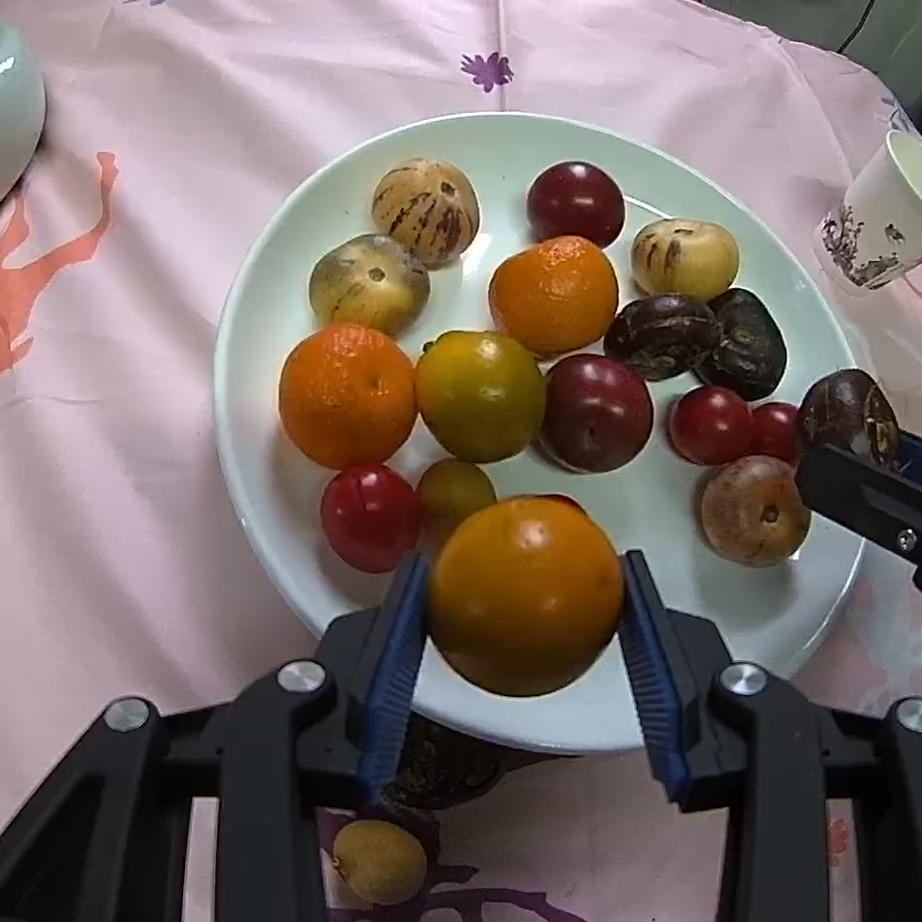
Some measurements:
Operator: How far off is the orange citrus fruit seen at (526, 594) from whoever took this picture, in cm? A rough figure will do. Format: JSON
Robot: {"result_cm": 10}
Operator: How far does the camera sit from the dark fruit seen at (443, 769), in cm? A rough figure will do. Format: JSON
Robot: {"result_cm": 15}
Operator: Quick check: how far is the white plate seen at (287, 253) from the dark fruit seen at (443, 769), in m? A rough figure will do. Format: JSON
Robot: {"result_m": 0.18}
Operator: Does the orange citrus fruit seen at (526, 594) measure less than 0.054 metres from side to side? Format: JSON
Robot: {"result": true}
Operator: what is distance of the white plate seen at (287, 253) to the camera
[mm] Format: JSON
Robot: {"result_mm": 198}
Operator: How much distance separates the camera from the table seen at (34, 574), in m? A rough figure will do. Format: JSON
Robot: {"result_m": 0.15}
